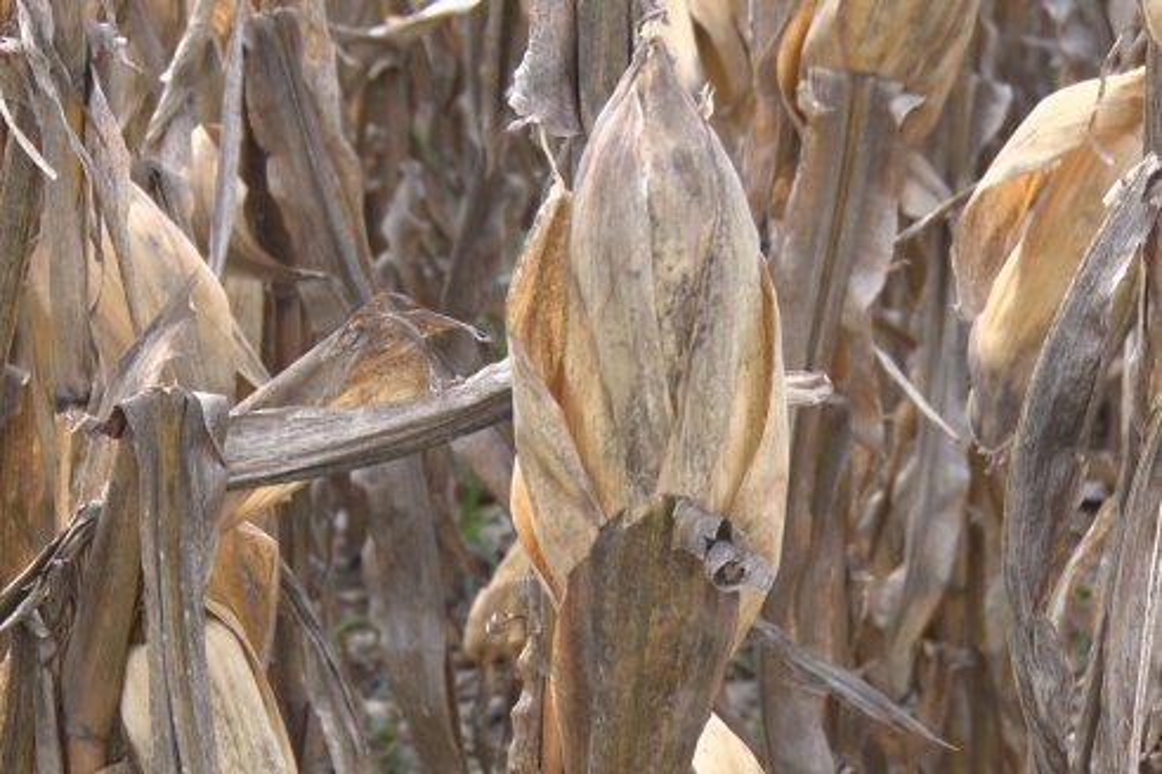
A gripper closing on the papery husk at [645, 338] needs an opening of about 86 millimeters.
